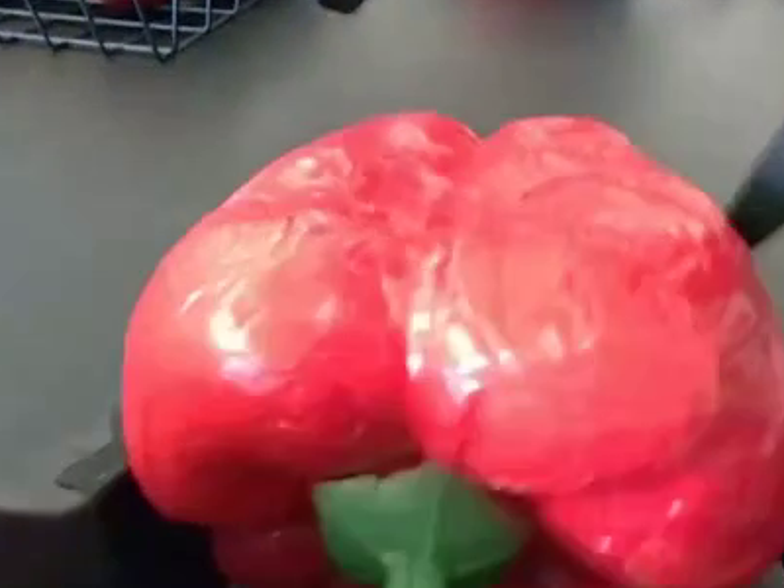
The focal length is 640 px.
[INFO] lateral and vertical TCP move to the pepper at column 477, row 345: left by 0 in; up by 1 in
